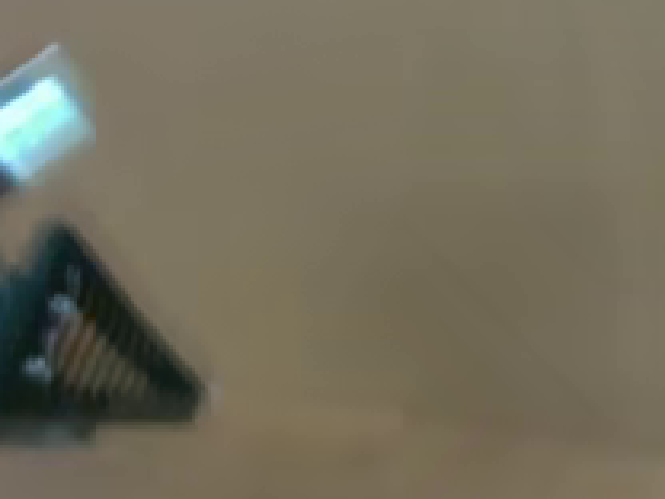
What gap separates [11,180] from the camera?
0.41m

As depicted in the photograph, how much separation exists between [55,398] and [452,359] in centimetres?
54.8

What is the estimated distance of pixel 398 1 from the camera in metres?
0.71

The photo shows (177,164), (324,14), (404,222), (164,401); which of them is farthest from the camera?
(177,164)

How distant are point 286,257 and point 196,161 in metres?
0.10

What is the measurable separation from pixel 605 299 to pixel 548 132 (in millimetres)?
135

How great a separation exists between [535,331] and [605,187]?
0.15m

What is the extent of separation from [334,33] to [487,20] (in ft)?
0.40

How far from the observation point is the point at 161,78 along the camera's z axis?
2.876 ft

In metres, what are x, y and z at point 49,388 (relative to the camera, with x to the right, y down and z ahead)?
(-0.085, 0.045, 0.353)

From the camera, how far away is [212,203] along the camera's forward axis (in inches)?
36.52

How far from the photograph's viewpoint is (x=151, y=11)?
843mm

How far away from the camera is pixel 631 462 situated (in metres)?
0.79

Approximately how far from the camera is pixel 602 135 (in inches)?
26.46

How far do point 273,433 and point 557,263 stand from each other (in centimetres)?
34.3

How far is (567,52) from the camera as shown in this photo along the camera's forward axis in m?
0.66

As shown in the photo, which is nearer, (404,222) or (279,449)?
(404,222)

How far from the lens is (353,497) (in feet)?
2.83

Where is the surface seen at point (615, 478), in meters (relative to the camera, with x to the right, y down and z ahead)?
(0.218, 0.177, 0.779)

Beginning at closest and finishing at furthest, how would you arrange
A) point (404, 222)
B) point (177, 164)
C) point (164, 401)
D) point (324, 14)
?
point (164, 401), point (324, 14), point (404, 222), point (177, 164)

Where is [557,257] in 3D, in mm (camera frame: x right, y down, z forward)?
(163, 4, 748)

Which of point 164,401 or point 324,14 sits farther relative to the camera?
point 324,14

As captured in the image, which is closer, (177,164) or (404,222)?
(404,222)
